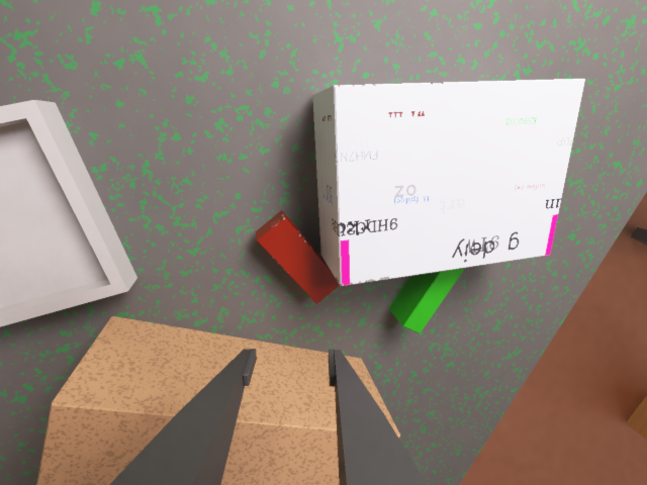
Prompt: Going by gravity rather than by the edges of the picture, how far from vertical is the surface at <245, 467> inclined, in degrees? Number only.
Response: 90

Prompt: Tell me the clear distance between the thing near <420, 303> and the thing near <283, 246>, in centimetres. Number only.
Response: 6.5

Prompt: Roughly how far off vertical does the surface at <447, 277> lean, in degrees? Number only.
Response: 90

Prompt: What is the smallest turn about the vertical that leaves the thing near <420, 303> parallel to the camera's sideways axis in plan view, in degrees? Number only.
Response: 59

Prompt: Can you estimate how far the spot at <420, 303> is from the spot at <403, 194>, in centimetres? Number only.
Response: 10.7

